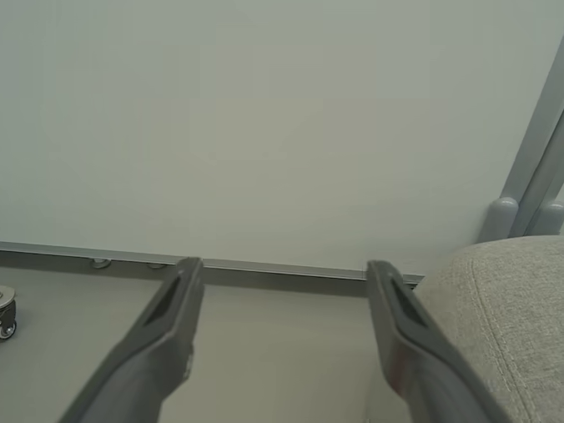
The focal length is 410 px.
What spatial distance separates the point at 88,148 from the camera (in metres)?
0.589

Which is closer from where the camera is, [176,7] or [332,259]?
[176,7]

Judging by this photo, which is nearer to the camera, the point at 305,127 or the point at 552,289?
the point at 552,289

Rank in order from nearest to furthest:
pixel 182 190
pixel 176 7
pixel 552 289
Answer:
1. pixel 552 289
2. pixel 176 7
3. pixel 182 190

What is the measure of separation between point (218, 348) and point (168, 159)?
299 mm

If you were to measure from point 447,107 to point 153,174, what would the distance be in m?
0.416

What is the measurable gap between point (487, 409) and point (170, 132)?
1.826ft

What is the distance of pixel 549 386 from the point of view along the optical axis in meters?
0.219

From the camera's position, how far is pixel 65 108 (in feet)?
1.828

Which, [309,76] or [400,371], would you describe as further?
[309,76]

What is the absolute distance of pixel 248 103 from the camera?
54.2 cm

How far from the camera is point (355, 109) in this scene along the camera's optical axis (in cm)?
53.8

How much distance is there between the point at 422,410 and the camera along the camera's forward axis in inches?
2.78

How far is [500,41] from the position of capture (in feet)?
1.597

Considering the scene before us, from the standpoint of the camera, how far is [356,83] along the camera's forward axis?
0.521m

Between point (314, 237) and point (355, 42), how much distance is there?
0.288m

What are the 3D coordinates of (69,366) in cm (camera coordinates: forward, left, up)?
(58.3, 31.8, -23.3)

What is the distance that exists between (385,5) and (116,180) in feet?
1.428

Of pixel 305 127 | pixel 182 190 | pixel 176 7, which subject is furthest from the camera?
pixel 182 190

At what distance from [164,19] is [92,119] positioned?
0.575ft

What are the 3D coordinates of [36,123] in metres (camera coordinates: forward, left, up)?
(0.572, 0.349, 0.126)

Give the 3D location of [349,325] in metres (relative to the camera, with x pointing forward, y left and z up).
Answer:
(0.677, -0.113, -0.192)

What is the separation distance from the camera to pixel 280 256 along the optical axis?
2.211 feet
